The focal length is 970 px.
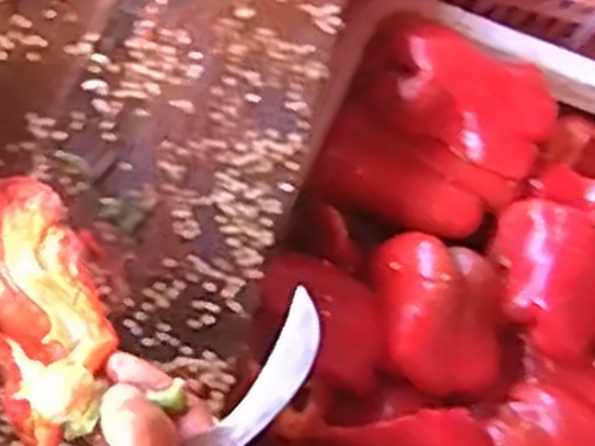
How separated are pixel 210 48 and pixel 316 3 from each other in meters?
0.07

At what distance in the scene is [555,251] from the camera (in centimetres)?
63.8

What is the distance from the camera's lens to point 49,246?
1.391ft

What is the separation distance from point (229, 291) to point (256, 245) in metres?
0.03

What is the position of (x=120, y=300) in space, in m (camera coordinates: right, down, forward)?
(-0.097, 0.043, 0.527)

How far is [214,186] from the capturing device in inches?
21.82

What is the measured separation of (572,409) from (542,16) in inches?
13.00

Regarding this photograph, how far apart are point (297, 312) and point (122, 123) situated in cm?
19.9

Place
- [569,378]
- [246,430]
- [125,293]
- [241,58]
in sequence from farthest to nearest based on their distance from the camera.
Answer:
[569,378] > [241,58] > [125,293] > [246,430]

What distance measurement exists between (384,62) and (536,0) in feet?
0.56

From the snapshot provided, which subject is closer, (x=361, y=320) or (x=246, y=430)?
(x=246, y=430)

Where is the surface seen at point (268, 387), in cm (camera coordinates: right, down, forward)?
(-1.3, 6.9, 41.1)

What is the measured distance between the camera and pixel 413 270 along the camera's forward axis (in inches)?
24.26

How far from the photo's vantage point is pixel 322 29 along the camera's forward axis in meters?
0.60

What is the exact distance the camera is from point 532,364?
66.1 cm

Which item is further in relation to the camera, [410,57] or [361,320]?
[410,57]

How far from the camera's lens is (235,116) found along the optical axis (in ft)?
1.87

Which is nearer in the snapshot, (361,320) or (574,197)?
(361,320)

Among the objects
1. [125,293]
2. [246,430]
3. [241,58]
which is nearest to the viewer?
[246,430]

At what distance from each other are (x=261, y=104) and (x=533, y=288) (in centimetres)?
21.0

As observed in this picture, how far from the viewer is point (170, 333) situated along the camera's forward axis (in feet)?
1.73

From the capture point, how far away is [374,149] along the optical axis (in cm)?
67.7

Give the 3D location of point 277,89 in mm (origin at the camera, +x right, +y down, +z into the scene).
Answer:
(-13, -79, 580)
